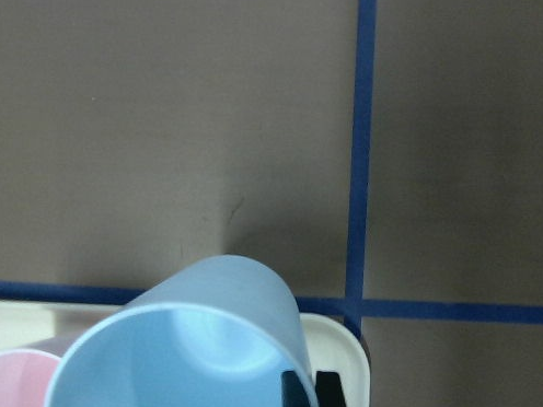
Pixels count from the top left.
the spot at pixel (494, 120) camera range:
0.279 metres
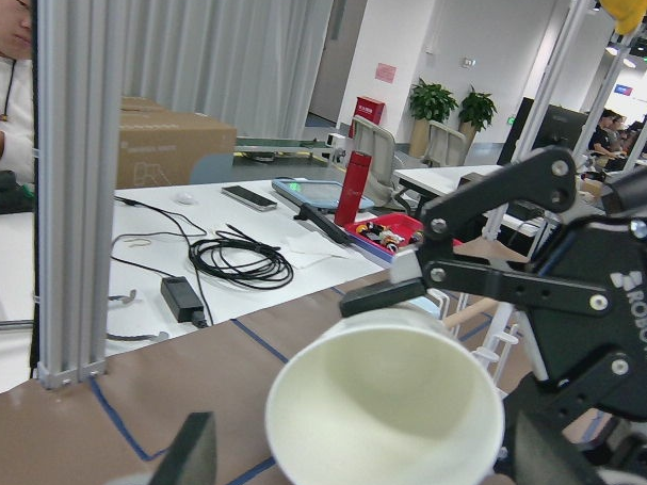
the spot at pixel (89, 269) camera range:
0.516 metres
